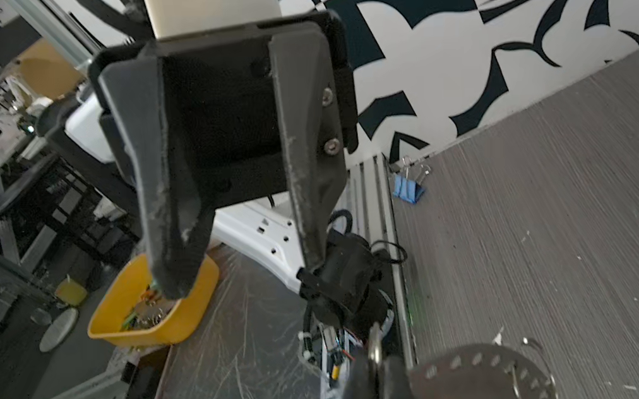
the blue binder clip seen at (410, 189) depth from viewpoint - 26.8 inches.
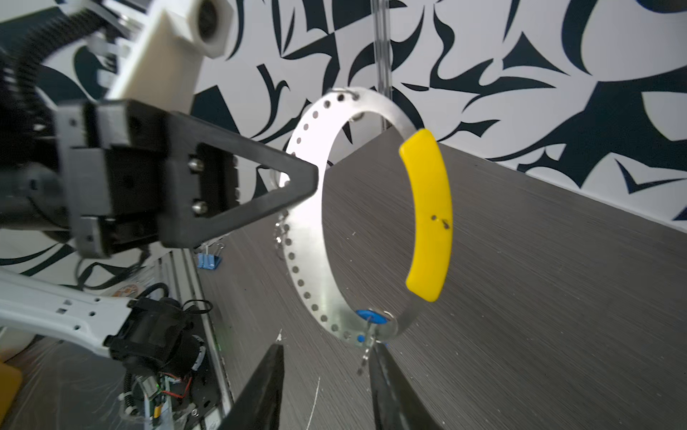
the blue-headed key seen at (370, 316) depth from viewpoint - 5.5 inches.
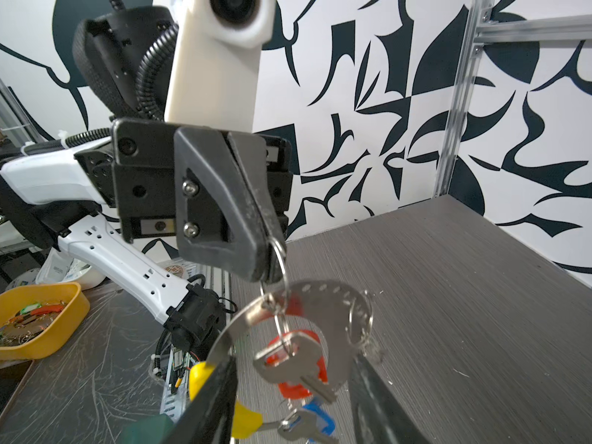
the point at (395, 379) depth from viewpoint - 16.4 inches.
